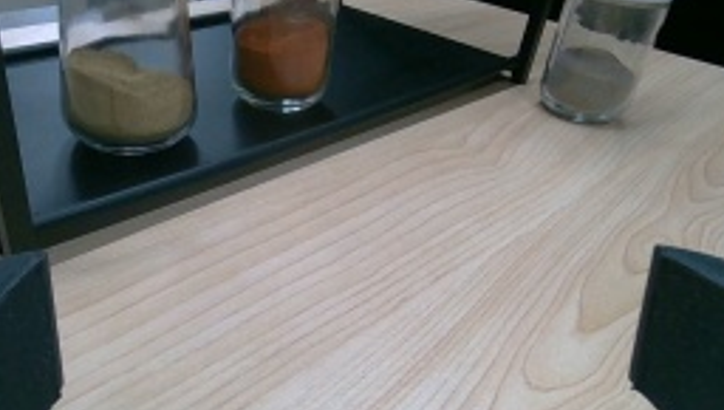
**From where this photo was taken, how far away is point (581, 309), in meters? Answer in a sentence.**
Point (581, 309) sits 0.264 meters from the camera.

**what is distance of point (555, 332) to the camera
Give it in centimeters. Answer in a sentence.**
Seen from the camera, point (555, 332) lies at a depth of 25.0 centimeters.

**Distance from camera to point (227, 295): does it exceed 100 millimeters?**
yep

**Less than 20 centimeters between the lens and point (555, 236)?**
nope

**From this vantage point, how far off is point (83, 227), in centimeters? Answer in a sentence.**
The distance from the camera to point (83, 227) is 25.2 centimeters.

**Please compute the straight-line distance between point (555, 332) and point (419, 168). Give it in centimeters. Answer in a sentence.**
Point (555, 332) and point (419, 168) sit about 13.6 centimeters from each other.

